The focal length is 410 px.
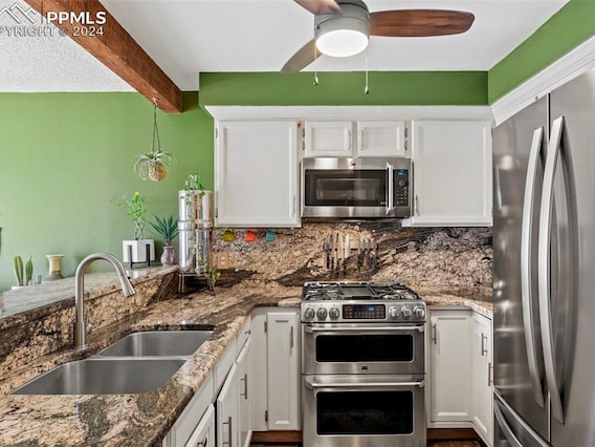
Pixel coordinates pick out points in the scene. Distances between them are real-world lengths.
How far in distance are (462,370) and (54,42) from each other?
10.9 feet

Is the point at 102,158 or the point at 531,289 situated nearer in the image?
the point at 531,289

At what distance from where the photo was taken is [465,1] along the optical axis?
2085 millimetres

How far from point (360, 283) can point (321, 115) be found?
131cm

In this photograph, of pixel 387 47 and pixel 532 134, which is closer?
pixel 532 134

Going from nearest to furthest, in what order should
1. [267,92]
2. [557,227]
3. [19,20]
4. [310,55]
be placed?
[557,227] → [310,55] → [19,20] → [267,92]

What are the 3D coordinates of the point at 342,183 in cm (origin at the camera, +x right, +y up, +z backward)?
(32, 29, -292)

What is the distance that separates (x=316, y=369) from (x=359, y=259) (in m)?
1.02

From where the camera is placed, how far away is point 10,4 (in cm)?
223

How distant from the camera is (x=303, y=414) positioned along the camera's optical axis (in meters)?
2.59

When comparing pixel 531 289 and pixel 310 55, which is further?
pixel 310 55

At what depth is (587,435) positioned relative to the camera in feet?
3.24

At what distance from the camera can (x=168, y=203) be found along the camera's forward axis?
135 inches

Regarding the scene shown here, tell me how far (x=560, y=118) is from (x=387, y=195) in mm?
1821

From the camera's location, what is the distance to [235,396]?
6.73 ft

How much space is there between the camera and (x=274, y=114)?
2977 millimetres

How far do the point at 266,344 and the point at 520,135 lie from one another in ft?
6.50

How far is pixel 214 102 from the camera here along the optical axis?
3.08 m

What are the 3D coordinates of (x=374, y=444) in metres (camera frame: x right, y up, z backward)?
(0.48, -1.38, -2.53)

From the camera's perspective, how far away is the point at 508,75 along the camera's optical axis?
2.73 m

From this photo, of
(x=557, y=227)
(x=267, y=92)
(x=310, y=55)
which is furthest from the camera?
(x=267, y=92)

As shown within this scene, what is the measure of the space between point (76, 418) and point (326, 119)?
7.92ft

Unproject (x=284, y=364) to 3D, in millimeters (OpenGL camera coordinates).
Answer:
(-84, -925, -2670)
